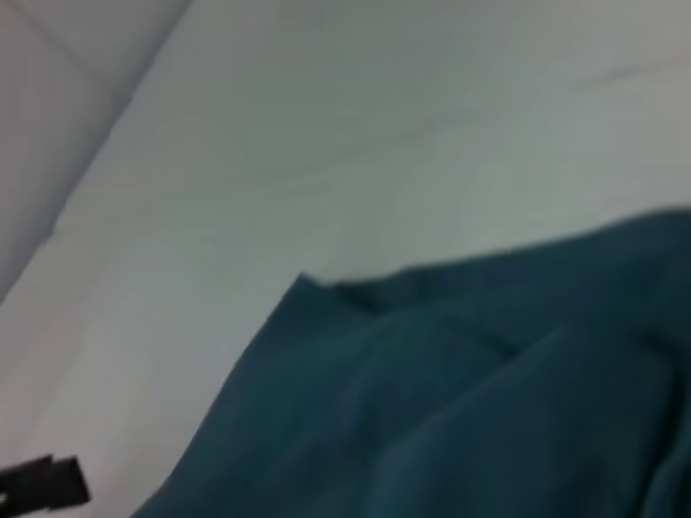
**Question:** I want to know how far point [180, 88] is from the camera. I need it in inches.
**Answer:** 36.8 in.

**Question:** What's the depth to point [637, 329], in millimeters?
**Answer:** 330 mm.

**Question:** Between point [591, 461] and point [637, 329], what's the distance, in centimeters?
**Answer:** 6.2 cm.

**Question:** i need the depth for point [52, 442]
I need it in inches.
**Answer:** 25.3 in.

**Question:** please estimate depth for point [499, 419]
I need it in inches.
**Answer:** 12.4 in.

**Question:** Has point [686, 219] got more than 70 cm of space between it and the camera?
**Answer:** No.

